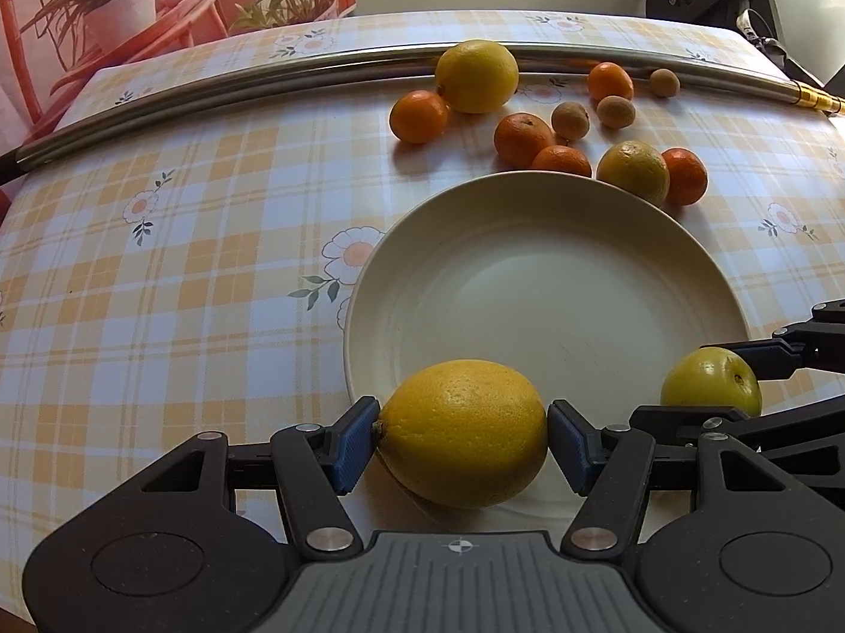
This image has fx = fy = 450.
Input: Estimate the large yellow citrus at (464, 427)'s real width, not how big it looks in the image. [mm] A rough figure will do.
Output: 52 mm.
Input: how far is the large yellow citrus at (464, 427) from the white plate at (561, 278) in real life
[mm] A rough figure will do.
Output: 130 mm.
Input: which one is more distant the white plate at (561, 278) or the large yellow citrus at (464, 427)
Output: The white plate.
